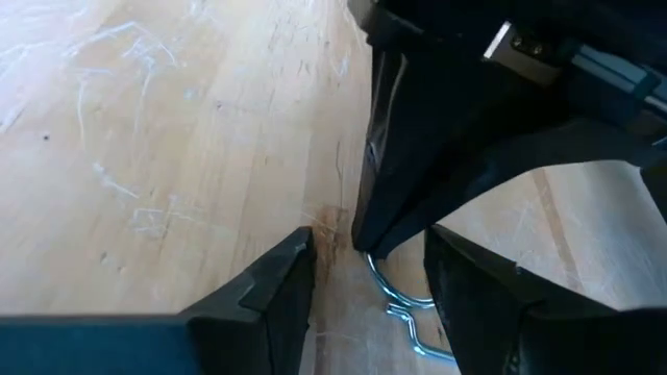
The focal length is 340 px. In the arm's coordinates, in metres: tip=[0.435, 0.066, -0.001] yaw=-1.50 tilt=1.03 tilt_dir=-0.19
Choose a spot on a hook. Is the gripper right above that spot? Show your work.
Hook: pixel (391, 297)
Where the gripper would land: (365, 243)
Gap right in the picture ≈ 0.011 m
Gap up in the picture ≈ -0.015 m
Picture right, in the arm's axes = (cos(yaw), sin(yaw)) = (cos(-1.50), sin(-1.50)) = (0.071, -0.997)
Picture up, in the arm's axes = (-sin(yaw), cos(yaw)) = (0.997, 0.071)
Move = gap right × picture right + gap up × picture up = 0.011 × (0.071, -0.997) + (-0.015) × (0.997, 0.071) = (-0.014, -0.012) m
New position = tip + move = (0.435, 0.066) + (-0.014, -0.012) = (0.421, 0.054) m
Distance to move = √((-0.014)² + (-0.012)²) = 0.018 m
Lined up (within 0.02 m)? 0.018 < 0.02, so yes
